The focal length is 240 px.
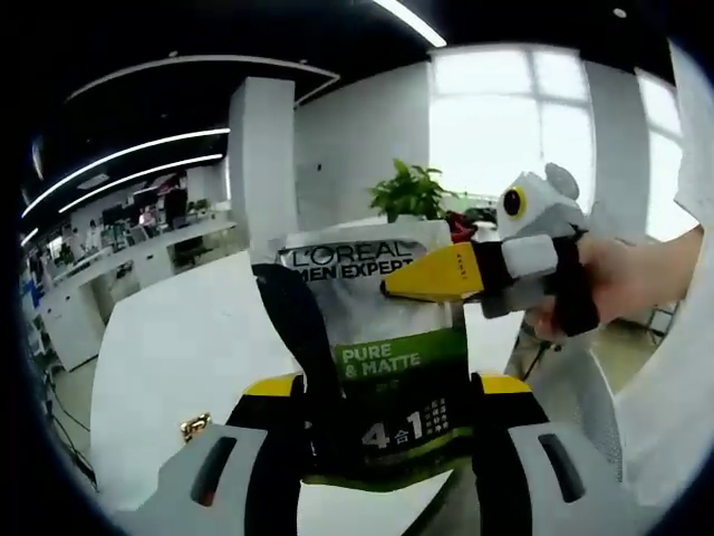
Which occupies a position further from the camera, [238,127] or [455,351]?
[238,127]

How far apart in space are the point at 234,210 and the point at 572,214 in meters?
3.197

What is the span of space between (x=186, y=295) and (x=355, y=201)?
8.280 ft

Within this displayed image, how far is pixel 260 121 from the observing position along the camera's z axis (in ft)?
6.708

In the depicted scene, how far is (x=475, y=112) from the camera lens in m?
1.767

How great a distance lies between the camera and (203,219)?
9.479ft

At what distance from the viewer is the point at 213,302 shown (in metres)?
0.572

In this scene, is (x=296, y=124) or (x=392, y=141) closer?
(x=392, y=141)

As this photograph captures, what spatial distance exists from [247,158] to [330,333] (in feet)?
9.288

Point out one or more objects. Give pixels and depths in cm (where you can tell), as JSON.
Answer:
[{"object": "white table", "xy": [169, 346]}, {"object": "green plant", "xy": [409, 189], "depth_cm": 100.9}]

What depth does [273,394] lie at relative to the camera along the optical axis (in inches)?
3.33

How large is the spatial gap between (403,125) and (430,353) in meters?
2.723

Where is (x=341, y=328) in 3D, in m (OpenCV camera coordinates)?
(-0.017, 0.024, 0.103)

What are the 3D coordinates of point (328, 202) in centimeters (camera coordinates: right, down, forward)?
(-71.4, -101.1, 313.6)

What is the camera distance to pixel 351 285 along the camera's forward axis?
0.362 ft

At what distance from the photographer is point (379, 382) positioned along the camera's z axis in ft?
0.330

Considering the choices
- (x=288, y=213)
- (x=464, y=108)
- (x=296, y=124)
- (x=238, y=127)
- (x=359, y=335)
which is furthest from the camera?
(x=296, y=124)

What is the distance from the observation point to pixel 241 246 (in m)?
2.637
